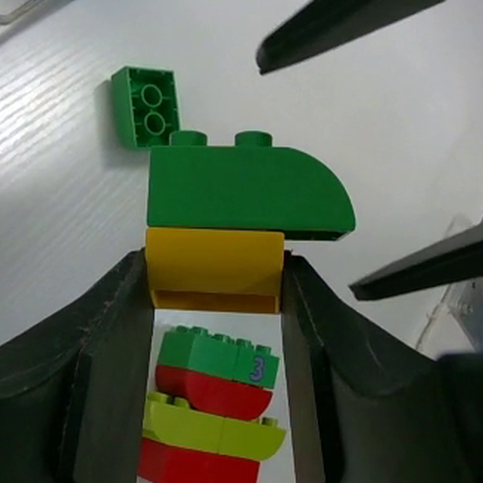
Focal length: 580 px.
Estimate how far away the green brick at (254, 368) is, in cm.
32.9
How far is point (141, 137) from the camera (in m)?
0.330
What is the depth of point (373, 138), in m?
0.485
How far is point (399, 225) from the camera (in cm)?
48.8
